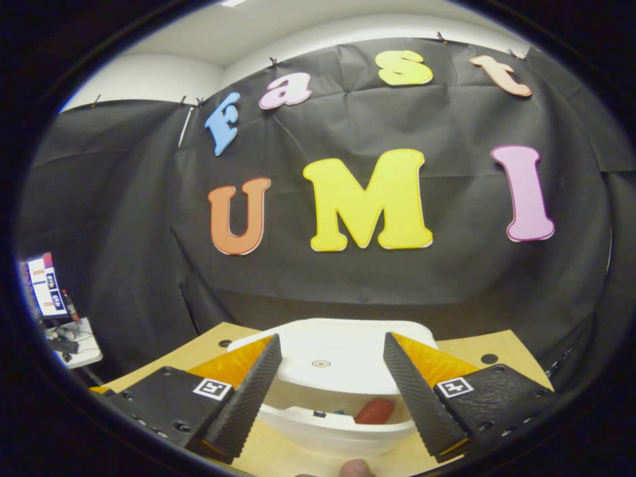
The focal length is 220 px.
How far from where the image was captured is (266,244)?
2.281 ft

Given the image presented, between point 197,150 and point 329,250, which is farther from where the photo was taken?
point 197,150

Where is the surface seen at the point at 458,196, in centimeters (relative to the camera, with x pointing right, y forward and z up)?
(36.1, 44.9, 12.8)

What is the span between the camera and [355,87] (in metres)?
0.55

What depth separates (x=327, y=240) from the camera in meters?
0.62

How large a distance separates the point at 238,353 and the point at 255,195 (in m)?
0.67

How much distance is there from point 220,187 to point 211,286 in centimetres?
47.6

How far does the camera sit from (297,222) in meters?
0.65

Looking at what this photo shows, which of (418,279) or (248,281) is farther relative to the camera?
(248,281)

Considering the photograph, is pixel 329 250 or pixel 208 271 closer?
pixel 329 250

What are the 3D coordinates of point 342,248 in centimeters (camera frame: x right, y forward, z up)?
(7.1, 59.9, -3.3)

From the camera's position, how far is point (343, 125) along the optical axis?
57.7cm

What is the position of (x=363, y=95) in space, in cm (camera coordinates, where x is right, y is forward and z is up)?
(13.8, 54.1, 54.5)

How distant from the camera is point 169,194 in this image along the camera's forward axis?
88.0 cm

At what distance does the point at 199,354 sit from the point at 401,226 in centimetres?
81.4

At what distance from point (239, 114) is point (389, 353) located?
3.463 ft

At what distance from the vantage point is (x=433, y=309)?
49.1 centimetres

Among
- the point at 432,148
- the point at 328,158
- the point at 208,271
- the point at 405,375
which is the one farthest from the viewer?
the point at 208,271

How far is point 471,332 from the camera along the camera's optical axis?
18.04 inches

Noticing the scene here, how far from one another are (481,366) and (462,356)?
0.08 meters

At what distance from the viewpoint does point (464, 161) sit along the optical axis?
432 millimetres

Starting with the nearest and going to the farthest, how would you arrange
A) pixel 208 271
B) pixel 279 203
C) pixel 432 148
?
pixel 432 148
pixel 279 203
pixel 208 271

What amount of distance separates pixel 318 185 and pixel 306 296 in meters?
0.39
